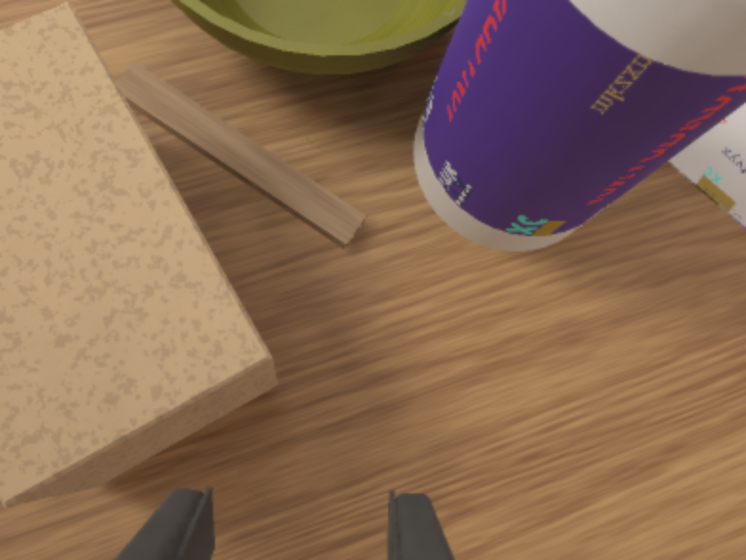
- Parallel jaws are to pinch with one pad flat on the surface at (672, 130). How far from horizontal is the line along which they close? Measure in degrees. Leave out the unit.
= 0
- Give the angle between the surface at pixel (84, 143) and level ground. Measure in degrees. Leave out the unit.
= 0
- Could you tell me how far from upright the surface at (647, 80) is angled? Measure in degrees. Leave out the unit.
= 0
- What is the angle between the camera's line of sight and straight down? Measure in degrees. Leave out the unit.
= 16
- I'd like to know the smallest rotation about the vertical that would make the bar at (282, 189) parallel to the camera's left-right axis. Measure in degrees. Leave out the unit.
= 33
